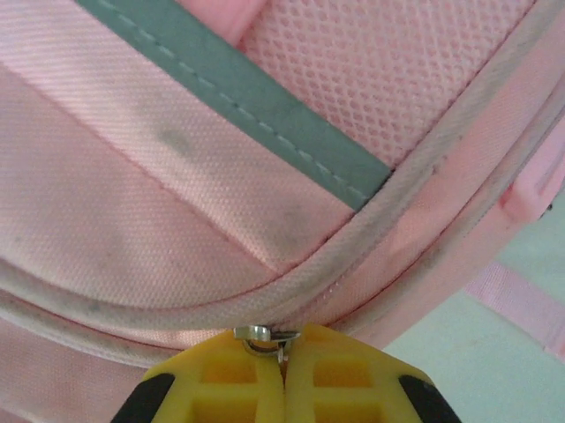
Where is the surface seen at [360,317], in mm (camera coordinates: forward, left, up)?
(92, -21, -28)

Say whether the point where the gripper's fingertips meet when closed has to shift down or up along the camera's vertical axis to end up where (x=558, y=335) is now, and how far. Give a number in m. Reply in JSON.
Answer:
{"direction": "down", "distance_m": 0.042}

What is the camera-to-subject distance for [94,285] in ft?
0.238

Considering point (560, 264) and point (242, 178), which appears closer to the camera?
point (242, 178)

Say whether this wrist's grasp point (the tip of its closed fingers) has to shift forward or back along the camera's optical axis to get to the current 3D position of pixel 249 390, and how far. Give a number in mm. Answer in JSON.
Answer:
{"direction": "back", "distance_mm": 35}

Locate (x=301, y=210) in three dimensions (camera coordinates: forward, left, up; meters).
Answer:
(0.071, -0.004, 0.000)

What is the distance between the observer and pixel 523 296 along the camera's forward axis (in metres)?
0.204

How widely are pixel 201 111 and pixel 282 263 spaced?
3.5 cm

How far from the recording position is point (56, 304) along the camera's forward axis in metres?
0.072

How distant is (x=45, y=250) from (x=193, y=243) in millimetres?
30

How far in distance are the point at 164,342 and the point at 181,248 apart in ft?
0.089

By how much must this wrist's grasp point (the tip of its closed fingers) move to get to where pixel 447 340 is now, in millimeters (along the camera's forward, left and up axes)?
(107, -96, -42)

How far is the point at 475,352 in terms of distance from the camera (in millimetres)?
203

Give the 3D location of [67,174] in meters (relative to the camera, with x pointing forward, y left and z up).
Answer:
(0.069, 0.043, 0.007)

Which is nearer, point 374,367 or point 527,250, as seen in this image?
point 374,367

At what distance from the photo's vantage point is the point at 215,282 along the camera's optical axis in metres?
0.073

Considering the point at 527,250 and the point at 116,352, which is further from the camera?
the point at 527,250

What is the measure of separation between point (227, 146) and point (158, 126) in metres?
0.013

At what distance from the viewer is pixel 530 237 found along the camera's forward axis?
20.2cm

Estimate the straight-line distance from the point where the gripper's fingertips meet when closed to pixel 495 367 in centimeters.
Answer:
17.9

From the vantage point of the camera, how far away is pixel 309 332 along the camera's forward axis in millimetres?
82

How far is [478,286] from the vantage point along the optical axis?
201 millimetres

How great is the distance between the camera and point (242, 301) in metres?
0.073

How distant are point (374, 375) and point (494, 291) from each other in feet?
0.580
